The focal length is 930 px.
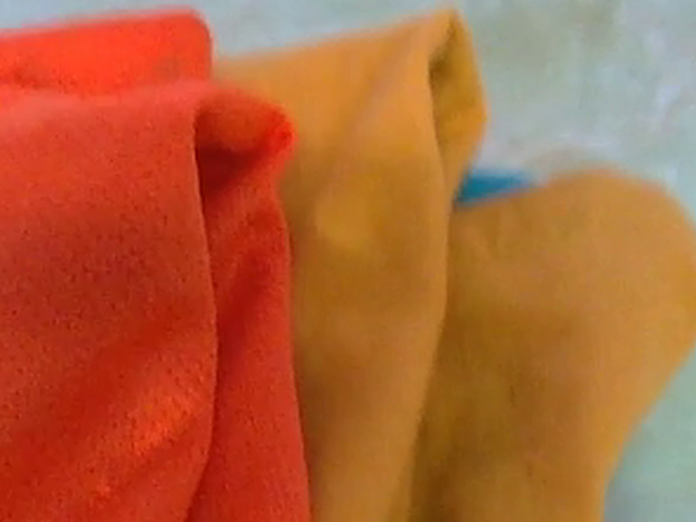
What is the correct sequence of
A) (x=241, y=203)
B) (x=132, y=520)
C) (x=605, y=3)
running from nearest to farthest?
1. (x=132, y=520)
2. (x=241, y=203)
3. (x=605, y=3)

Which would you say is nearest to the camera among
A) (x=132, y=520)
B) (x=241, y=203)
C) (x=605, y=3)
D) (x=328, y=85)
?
(x=132, y=520)

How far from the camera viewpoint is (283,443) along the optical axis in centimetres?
9.8

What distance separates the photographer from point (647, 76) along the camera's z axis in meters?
0.248

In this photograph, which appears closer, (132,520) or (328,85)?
(132,520)

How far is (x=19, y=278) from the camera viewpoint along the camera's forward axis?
0.331 feet

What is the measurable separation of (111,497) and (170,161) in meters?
0.038

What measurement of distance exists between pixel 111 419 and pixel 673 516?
110 millimetres

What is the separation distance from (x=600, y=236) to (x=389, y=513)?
0.161 feet

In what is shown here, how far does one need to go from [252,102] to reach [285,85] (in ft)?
0.071

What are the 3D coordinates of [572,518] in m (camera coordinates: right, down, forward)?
(0.024, 0.028, 0.101)

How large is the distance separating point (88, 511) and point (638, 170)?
169mm

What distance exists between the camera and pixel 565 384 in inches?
4.38

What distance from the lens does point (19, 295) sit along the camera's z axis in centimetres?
10.0

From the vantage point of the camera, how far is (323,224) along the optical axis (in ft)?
0.408

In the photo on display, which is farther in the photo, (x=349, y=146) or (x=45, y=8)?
(x=45, y=8)

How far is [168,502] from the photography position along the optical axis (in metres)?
0.091

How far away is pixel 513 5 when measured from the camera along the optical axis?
0.895 ft

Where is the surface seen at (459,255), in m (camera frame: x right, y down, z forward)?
(0.014, -0.001, 0.126)

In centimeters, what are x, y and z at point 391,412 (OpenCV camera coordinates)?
(0.5, 1.7, 10.6)

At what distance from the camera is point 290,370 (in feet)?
0.342

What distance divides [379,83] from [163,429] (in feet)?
0.208
